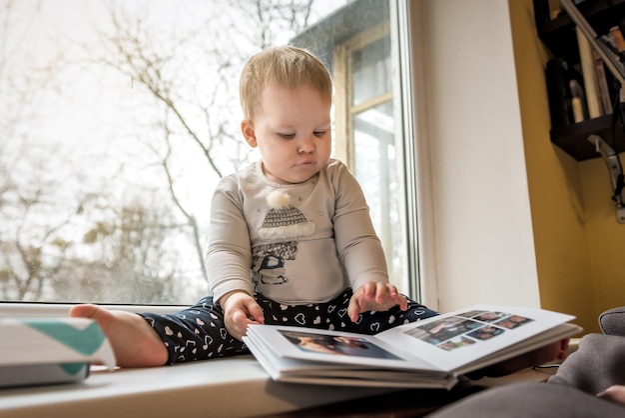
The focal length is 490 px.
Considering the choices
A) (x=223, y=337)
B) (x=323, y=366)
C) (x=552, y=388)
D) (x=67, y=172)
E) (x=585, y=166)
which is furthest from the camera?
(x=585, y=166)

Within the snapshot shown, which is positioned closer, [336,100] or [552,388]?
[552,388]

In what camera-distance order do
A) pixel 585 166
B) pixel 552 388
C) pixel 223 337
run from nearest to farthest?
pixel 552 388 → pixel 223 337 → pixel 585 166

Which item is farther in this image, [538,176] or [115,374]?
[538,176]

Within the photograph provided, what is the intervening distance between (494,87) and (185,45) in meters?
0.82

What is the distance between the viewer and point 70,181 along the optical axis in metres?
0.89

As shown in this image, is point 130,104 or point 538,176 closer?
point 130,104

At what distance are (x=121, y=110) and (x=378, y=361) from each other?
0.73 m

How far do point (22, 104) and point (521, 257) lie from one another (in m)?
1.13

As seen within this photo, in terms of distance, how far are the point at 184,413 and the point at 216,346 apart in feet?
0.93

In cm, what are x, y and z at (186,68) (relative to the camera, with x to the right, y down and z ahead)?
(-28, -31, 108)

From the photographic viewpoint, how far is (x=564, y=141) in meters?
1.41

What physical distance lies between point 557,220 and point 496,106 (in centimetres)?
36

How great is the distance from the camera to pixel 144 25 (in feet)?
3.38

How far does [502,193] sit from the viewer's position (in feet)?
4.23

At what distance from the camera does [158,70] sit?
1.04 meters

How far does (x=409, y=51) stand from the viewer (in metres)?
1.51

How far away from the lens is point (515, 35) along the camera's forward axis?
134 centimetres

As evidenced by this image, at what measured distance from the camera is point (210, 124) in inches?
43.6

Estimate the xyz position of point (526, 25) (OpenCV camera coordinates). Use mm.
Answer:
(617, -528, 1421)

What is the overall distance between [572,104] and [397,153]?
1.67ft

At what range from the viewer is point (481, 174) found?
1341mm

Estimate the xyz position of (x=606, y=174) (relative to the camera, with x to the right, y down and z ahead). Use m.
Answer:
(0.91, -0.11, 1.52)
